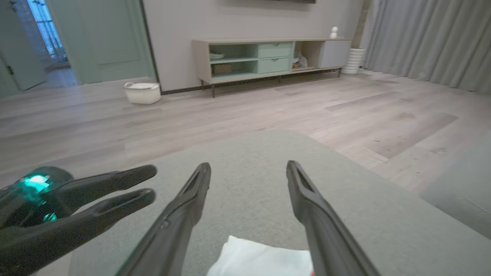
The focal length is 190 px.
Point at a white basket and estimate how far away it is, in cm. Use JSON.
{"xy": [142, 92], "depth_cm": 171.6}
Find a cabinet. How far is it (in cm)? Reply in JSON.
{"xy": [268, 57], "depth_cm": 194.9}
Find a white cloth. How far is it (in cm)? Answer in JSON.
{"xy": [261, 260], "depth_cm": 18.6}
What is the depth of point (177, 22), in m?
1.701
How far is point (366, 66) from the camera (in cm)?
321.5
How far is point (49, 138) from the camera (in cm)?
125.1
